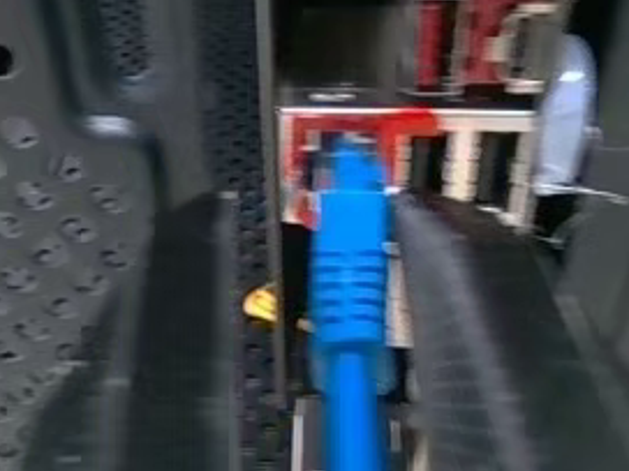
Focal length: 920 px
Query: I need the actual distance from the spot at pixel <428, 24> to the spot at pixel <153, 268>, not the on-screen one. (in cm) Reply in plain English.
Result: approx 4.7 cm
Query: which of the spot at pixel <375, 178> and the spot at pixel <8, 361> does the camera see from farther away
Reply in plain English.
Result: Farther: the spot at pixel <8, 361>
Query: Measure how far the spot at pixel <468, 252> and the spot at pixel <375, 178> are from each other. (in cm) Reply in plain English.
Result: Estimated: 3.4 cm.
